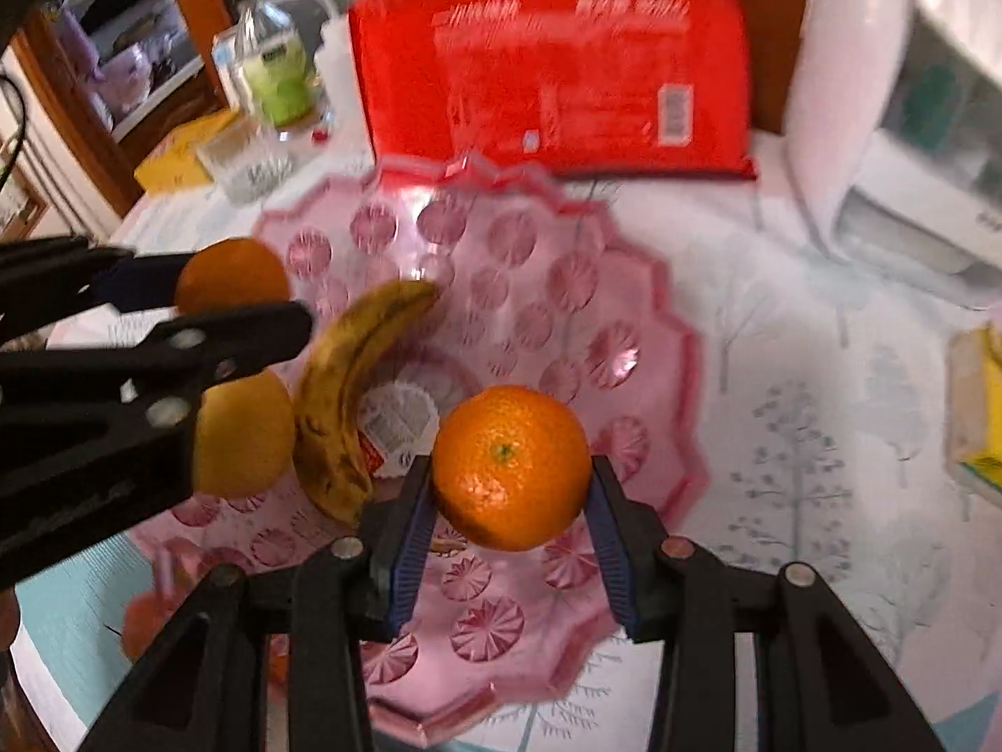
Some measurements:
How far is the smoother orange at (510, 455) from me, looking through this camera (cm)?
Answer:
The camera sees the smoother orange at (510, 455) at a depth of 10.1 cm.
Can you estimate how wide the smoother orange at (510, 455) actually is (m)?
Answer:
The width of the smoother orange at (510, 455) is 0.041 m.
